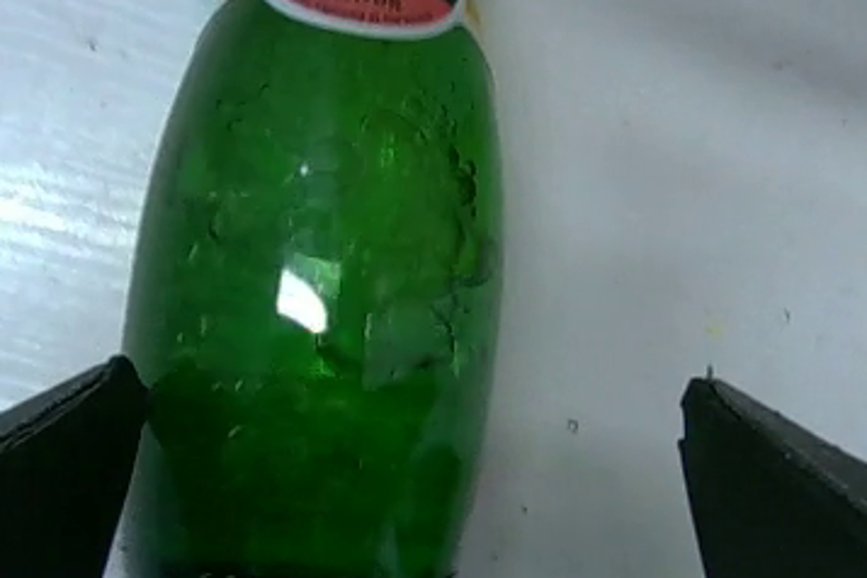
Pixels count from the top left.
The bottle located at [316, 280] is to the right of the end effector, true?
No
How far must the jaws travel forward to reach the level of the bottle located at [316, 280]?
0.007 meters
